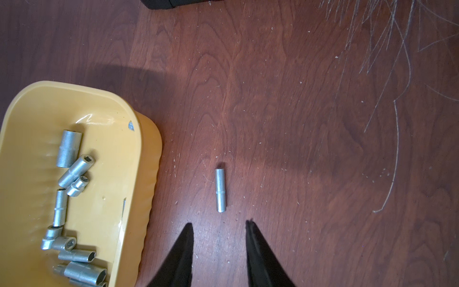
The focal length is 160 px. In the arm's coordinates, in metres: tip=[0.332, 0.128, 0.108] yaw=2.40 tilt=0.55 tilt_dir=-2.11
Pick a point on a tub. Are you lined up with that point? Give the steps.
Tub: at (146, 139)
Going straight down, the gripper lands at: (234, 194)
Offset right in the image ~ -0.083 m
Offset up in the image ~ 0.058 m
Image right, in the arm's axes = (cos(yaw), sin(yaw)) = (cos(2.40), sin(2.40)) = (-0.737, 0.675)
Image up, in the arm's axes = (-sin(yaw), cos(yaw)) = (-0.675, -0.737)
Move = offset right * image right + offset up * image up = -0.083 * (-0.737, 0.675) + 0.058 * (-0.675, -0.737) = (0.022, -0.099) m
Target = tip + move = (0.332, 0.128) + (0.022, -0.099) = (0.354, 0.029) m
Distance to move = sqrt(0.022**2 + (-0.099)**2) = 0.101 m
Lined up (within 0.02 m)? 0.101 >= 0.02, so no
